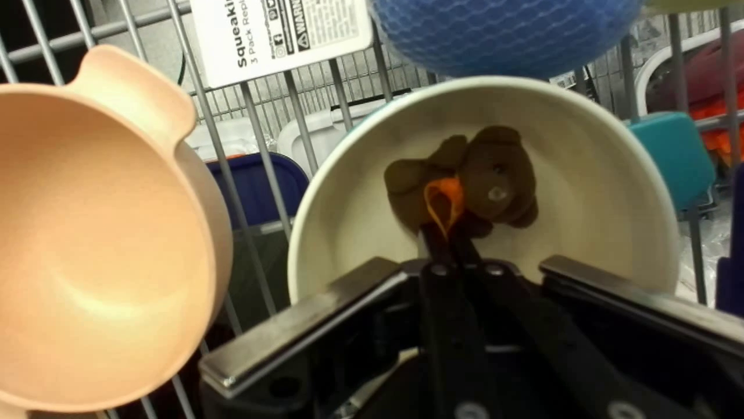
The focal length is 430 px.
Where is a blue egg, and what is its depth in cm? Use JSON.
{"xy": [530, 38], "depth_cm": 12.7}
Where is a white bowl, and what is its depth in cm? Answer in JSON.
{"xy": [605, 224], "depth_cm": 15.8}
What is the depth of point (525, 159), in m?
0.155
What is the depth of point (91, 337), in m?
0.191
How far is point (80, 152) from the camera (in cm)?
18.0
